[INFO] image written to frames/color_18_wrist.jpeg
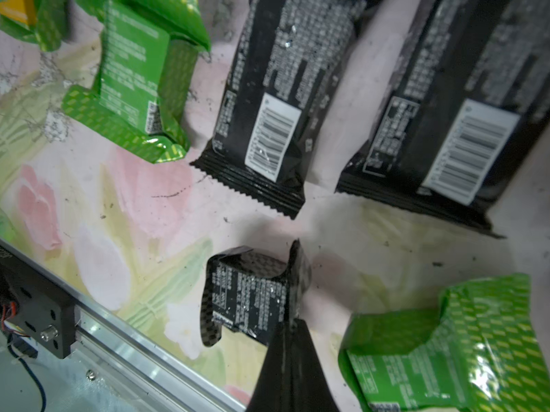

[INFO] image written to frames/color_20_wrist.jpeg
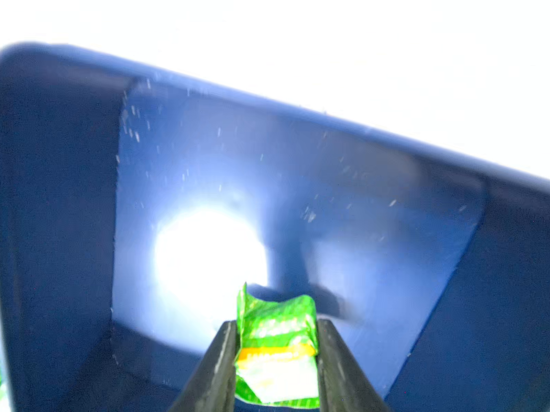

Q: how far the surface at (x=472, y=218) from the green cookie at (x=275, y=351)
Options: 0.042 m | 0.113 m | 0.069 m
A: 0.113 m
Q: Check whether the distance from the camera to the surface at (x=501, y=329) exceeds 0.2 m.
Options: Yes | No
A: No
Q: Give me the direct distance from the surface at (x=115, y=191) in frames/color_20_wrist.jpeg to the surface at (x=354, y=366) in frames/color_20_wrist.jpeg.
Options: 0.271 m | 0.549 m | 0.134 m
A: 0.134 m
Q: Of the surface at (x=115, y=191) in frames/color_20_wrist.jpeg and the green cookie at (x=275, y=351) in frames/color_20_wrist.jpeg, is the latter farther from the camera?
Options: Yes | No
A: No
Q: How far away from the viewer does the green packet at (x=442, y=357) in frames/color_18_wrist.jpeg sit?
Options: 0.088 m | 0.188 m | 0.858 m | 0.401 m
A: 0.088 m
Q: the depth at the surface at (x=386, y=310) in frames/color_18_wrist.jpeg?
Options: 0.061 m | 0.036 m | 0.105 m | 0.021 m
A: 0.105 m
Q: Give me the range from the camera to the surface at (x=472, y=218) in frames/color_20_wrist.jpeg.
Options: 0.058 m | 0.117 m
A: 0.117 m
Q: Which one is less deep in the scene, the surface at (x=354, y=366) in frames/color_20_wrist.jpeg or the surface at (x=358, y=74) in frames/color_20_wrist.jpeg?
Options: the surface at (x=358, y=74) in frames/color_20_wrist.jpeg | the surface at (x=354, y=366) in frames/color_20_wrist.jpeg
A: the surface at (x=354, y=366) in frames/color_20_wrist.jpeg
